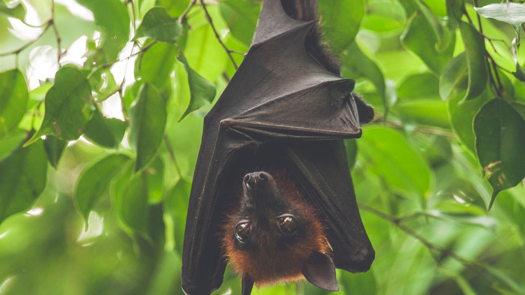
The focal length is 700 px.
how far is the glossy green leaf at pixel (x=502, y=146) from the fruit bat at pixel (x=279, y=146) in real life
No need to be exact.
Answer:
approximately 17 cm
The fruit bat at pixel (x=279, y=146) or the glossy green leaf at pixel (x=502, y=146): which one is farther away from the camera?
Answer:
the fruit bat
